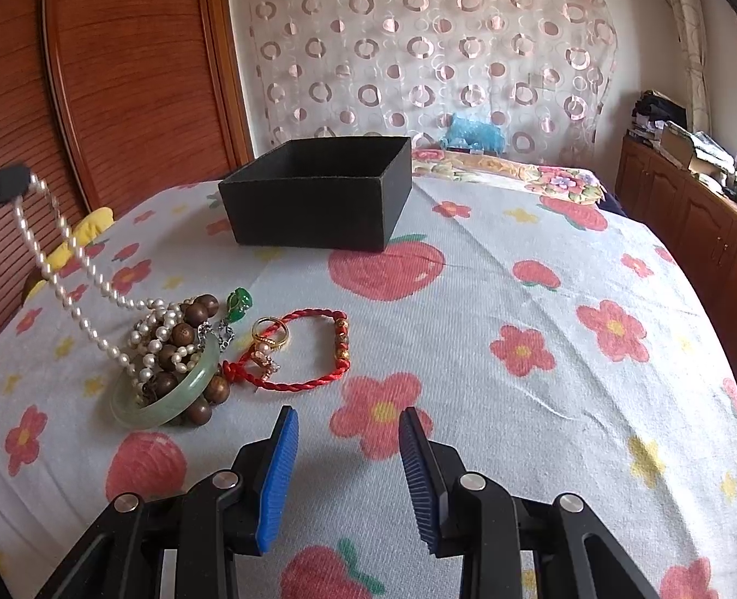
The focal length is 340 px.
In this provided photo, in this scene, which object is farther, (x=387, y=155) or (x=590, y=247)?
(x=387, y=155)

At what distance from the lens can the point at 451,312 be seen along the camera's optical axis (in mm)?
187

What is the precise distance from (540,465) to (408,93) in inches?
84.30

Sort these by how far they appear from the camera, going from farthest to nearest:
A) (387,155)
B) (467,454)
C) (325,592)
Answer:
(387,155) > (467,454) > (325,592)

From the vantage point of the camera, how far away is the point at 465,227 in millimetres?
264

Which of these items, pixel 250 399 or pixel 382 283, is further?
pixel 382 283

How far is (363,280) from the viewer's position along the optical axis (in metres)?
0.215

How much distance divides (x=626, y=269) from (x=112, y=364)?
0.388 meters

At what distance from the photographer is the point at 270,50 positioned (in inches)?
67.54

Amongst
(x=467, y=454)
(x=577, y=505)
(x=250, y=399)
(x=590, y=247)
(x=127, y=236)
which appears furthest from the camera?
(x=127, y=236)

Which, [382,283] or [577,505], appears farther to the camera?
[382,283]

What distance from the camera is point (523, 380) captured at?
14.8 centimetres

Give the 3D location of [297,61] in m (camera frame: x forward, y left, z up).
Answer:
(1.753, 0.425, 1.568)

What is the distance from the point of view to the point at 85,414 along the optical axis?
13.9 cm

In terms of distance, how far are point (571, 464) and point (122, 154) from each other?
117.8cm

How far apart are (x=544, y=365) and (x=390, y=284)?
0.341 feet

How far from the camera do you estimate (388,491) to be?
0.369 ft

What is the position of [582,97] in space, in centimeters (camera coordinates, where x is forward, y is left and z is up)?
(140.9, -126.6, 122.3)

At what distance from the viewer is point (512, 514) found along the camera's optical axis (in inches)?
2.32

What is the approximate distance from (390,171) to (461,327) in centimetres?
11.7

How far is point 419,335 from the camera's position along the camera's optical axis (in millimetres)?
176

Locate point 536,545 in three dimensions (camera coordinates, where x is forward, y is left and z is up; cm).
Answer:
(5.8, -4.3, -5.8)

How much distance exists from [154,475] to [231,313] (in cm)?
10.5
